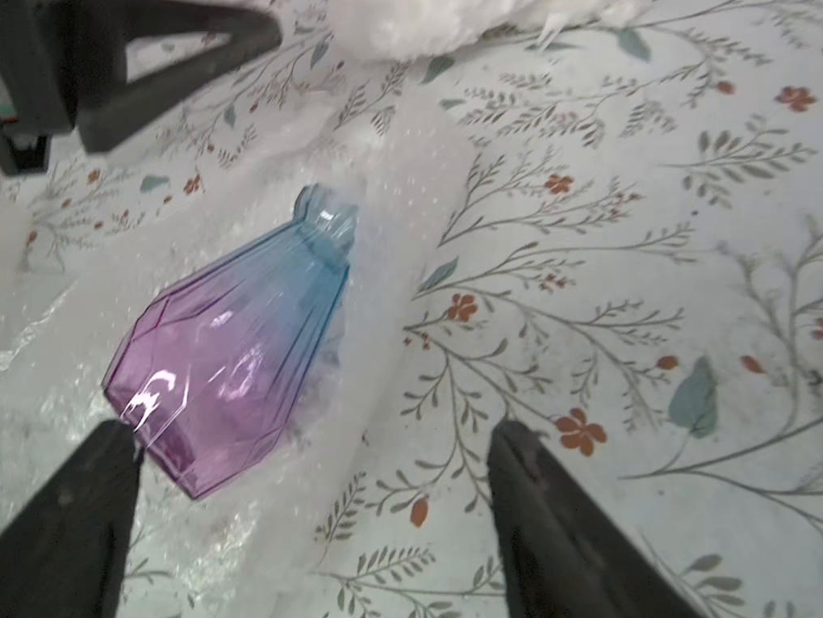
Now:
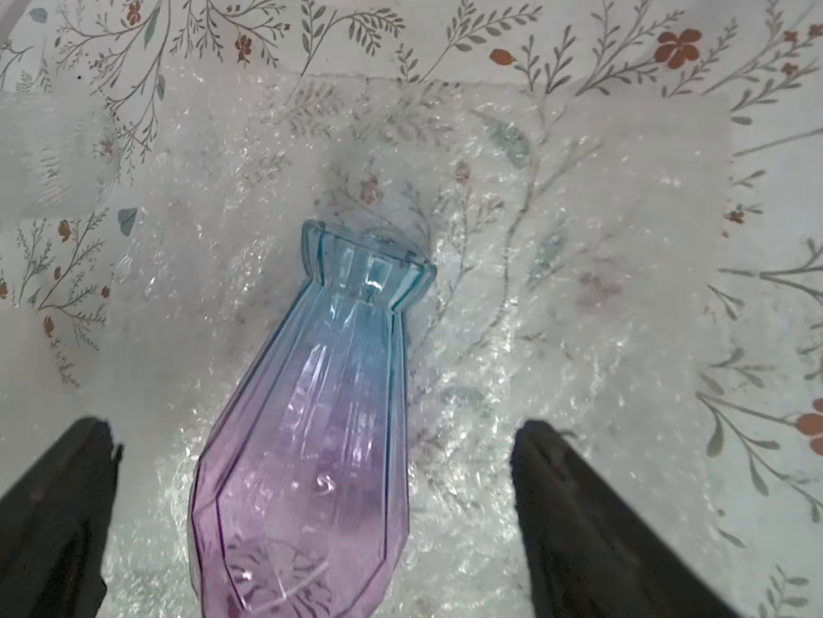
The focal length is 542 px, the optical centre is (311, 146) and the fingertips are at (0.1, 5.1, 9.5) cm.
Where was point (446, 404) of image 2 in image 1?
[332, 361]
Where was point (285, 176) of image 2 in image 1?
[284, 185]
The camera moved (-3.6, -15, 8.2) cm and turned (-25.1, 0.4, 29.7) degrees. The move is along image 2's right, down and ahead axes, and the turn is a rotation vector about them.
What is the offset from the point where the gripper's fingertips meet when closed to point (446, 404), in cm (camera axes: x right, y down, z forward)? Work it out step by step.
Same point in image 1: (332, 361)
Lens distortion: small
Corrected for the turn = (332, 361) rotated by (25.1, -0.4, -29.7) degrees = (366, 88)
Shift in y = 88 - 404 = -316 px
Pixels from centre = 88 - 146 = -58 px
Depth = (focal length * move down - pixels from centre * move ahead) / shift = (542 * (-15) - (-58) * 8.2) / (-316) = (-8130 - (-475.6)) / (-316) = -7654.4 / (-316) = 24.2 cm
Right of the camera ~ 6.1 cm
Down from the camera ~ 10.7 cm
Offset = (right, down, depth) - fingertips = (6.1, 10.7, 24.2) - (0.1, 5.1, 9.5) = (6.0, 5.6, 14.7) cm
Between the fingers? no
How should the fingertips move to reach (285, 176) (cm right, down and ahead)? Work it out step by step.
Same point in image 1: (284, 185)
Lens distortion: small
Corrected for the turn = (284, 185) rotated by (25.1, -0.4, -29.7) degrees = (239, -40)
Shift in y = -40 - 176 = -216 px
Pixels from centre = -40 - 146 = -186 px
Depth = (focal length * move down - pixels from centre * move ahead) / shift = (542 * (-15) - (-186) * 8.2) / (-216) = (-8130 - (-1525.2)) / (-216) = -6604.8 / (-216) = 30.6 cm
Right of the camera = (x - centre x) * depth / focal length = (285 - 311) * 30.6 / 542 = -1.5 cm
Down from the camera = (y - centre y) * depth / focal length = (176 - 146) * 30.6 / 542 = 1.7 cm
Offset = (right, down, depth) - fingertips = (-1.5, 1.7, 30.6) - (0.1, 5.1, 9.5) = (-1.6, -3.4, 21.1) cm
Between the fingers? no
